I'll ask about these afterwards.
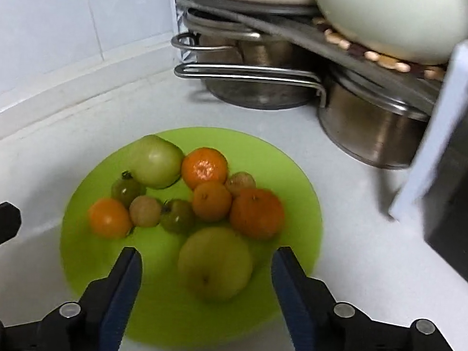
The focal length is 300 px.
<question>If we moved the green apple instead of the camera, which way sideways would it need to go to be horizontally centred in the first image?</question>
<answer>right</answer>
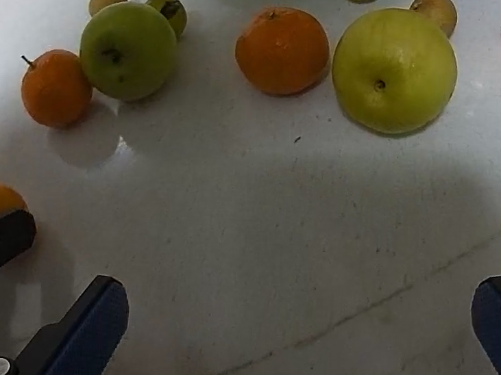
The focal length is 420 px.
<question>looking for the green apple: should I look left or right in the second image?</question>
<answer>right</answer>
